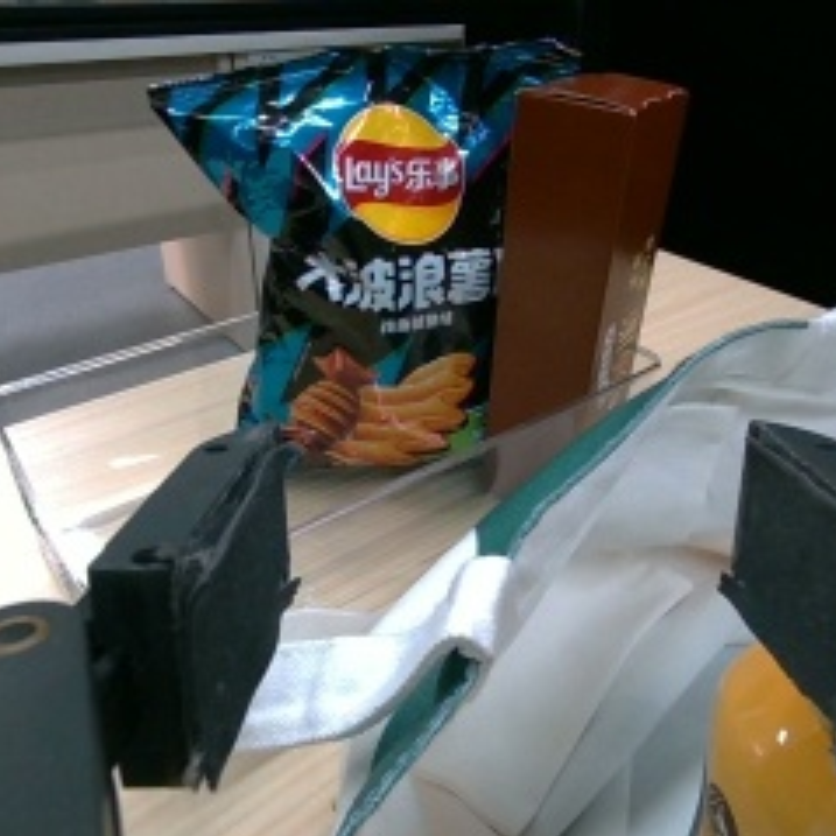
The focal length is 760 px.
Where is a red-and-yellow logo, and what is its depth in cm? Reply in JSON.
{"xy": [400, 166], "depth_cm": 30.5}
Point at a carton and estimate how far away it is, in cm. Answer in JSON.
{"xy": [596, 131], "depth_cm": 26.6}
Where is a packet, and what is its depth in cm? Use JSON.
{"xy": [348, 141], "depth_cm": 29.4}
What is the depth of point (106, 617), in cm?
6.8
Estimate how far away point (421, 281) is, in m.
0.312
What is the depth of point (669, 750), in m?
0.260
